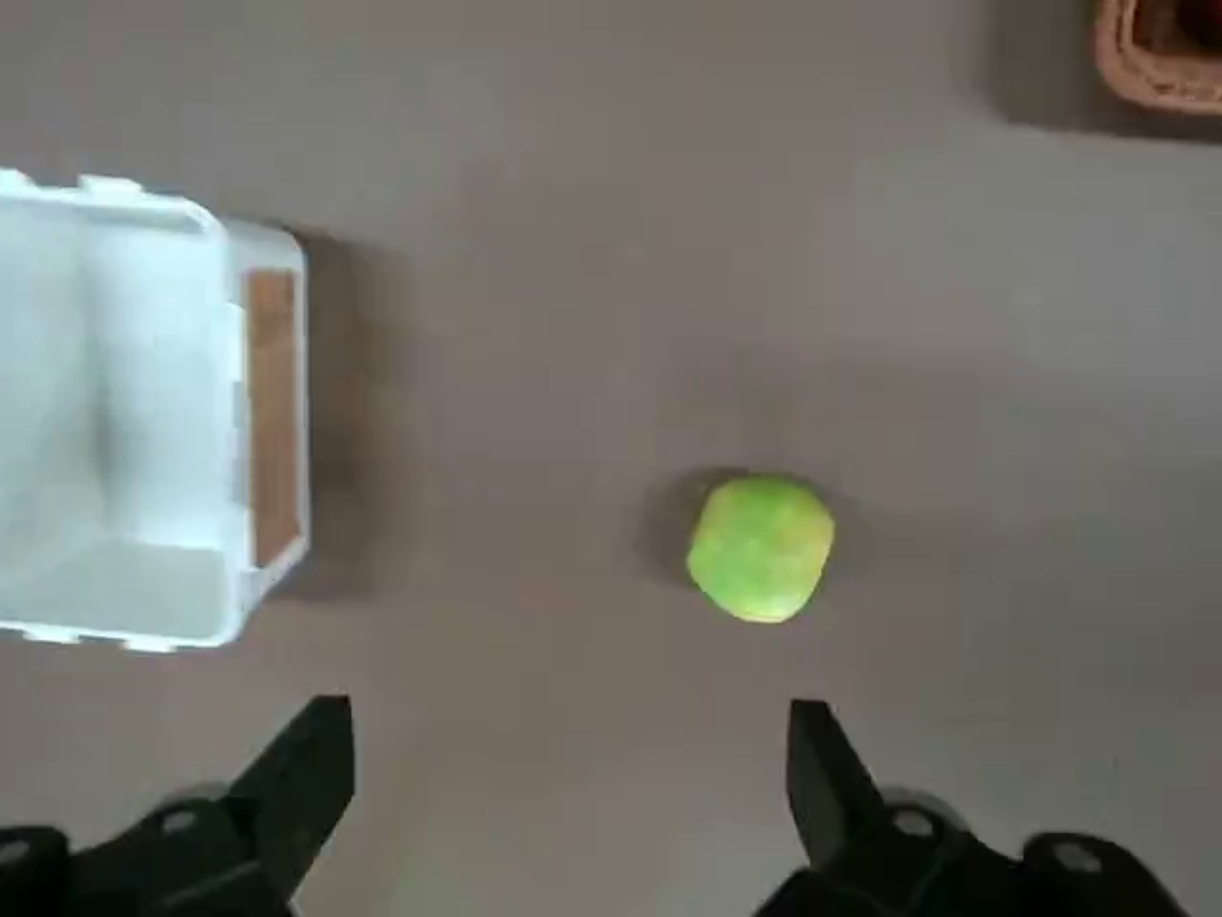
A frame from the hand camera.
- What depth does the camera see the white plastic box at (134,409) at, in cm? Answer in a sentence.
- The white plastic box at (134,409) has a depth from the camera of 45 cm.
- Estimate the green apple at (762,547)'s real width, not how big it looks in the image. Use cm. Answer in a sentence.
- The width of the green apple at (762,547) is 7 cm.
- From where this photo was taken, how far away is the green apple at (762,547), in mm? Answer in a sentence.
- The green apple at (762,547) sits 392 mm from the camera.
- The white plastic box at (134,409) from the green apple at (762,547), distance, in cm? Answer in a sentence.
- The straight-line distance between the white plastic box at (134,409) and the green apple at (762,547) is 39 cm.
